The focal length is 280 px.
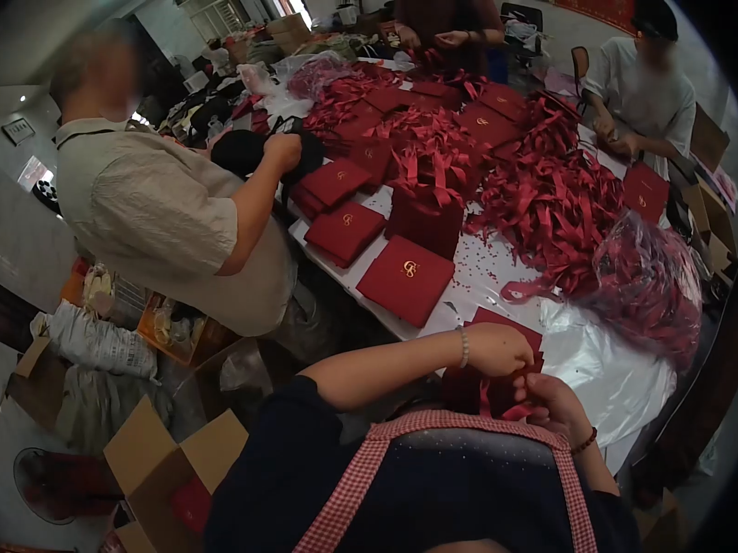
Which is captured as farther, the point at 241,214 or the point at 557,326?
the point at 557,326

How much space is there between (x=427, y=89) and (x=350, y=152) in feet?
1.230

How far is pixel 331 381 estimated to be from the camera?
1.026 ft

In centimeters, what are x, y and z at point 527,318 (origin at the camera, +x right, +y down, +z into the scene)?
(31.8, 8.2, 49.5)

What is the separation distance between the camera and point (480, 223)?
1.980 ft

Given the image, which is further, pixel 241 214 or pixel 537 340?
pixel 537 340

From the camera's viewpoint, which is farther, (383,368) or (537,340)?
(537,340)

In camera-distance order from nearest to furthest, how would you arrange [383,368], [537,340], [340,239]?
[383,368], [537,340], [340,239]

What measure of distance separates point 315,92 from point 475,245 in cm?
93.7

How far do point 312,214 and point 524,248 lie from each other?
0.512 metres

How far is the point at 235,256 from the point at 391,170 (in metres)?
0.519

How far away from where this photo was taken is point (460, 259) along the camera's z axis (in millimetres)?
586

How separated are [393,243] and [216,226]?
0.340 m

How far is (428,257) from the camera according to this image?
549mm

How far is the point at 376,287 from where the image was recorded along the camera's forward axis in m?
0.535

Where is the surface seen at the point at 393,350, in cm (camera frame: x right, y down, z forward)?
(2.9, 8.4, 31.5)

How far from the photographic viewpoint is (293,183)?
0.773 m

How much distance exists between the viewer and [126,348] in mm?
1406

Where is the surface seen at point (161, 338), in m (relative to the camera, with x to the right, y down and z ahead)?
(-1.231, 0.374, 1.329)

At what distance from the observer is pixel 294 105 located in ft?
3.473

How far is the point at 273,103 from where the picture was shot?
1098 millimetres

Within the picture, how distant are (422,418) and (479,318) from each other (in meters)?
0.277

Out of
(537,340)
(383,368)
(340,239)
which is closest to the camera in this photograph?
(383,368)
